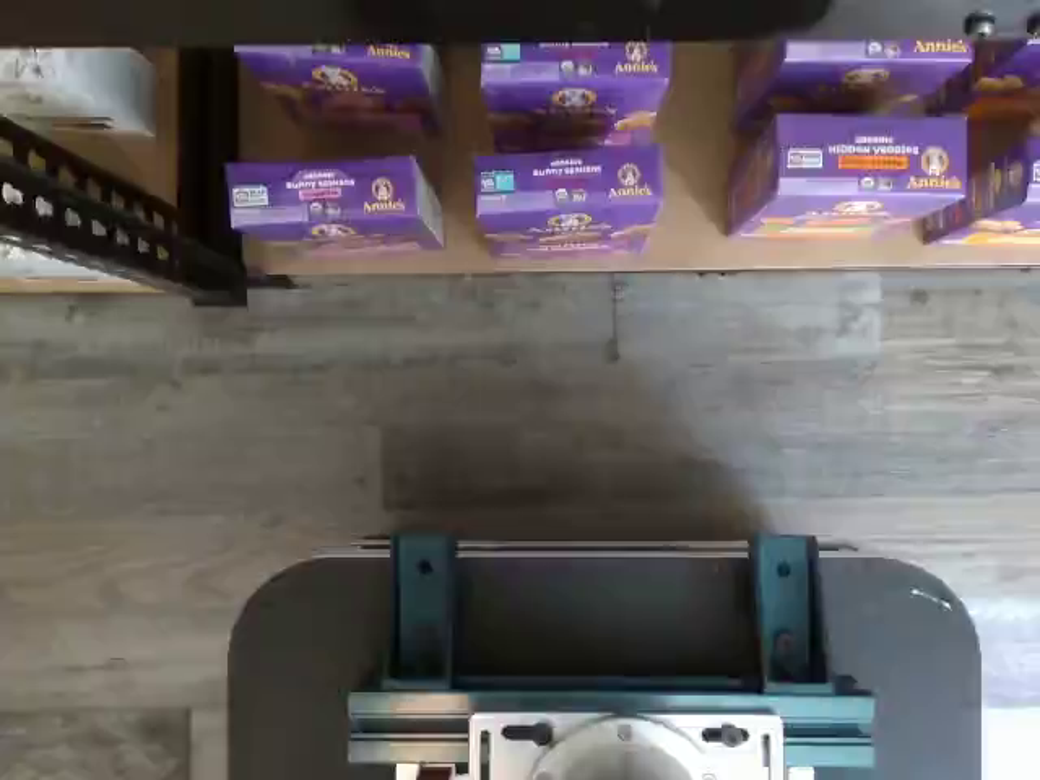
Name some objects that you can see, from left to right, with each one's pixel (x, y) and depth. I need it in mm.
white box: [15, 262]; 822 mm
black metal shelf frame: [54, 202]; 622 mm
white box: [108, 90]; 827 mm
purple snack box: [376, 85]; 765 mm
purple snack box: [387, 203]; 731 mm
purple snack box: [558, 95]; 738 mm
purple snack box: [603, 200]; 728 mm
purple snack box: [805, 176]; 726 mm
purple snack box: [837, 77]; 741 mm
purple snack box: [1001, 205]; 775 mm

